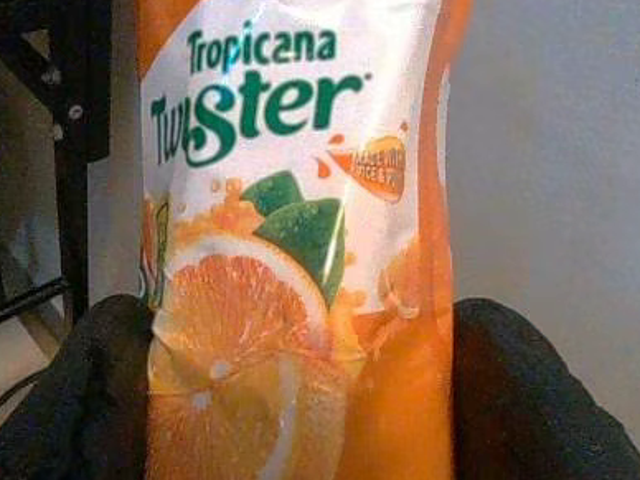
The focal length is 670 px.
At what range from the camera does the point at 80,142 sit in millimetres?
497

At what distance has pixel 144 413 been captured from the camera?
0.260ft

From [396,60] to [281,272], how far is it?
28 millimetres

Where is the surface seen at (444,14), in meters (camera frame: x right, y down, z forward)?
(0.015, -0.027, 0.084)

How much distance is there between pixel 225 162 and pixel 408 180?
0.022 metres

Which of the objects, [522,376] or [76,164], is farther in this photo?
[76,164]

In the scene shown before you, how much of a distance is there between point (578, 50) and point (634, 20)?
21 mm

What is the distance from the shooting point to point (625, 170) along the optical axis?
0.902 ft

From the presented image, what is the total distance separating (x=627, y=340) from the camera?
0.300 meters

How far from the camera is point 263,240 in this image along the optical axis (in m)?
0.077

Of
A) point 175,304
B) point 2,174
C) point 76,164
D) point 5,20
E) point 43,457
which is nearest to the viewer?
point 43,457

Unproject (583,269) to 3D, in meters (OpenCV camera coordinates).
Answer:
(0.112, 0.013, 0.302)

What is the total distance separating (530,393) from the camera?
7.3 cm

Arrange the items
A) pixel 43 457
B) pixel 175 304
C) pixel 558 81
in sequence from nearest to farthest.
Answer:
pixel 43 457, pixel 175 304, pixel 558 81

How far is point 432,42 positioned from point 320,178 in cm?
2.2

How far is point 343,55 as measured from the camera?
0.079 meters

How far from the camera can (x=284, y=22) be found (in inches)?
3.10

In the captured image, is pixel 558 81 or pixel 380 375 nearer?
pixel 380 375

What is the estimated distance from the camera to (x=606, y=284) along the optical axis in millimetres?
298

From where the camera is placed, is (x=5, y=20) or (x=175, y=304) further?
(x=5, y=20)

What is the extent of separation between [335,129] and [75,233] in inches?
20.81

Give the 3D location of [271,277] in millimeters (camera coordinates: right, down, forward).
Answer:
(-6, 4, 77)

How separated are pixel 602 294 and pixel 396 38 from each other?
0.251 m
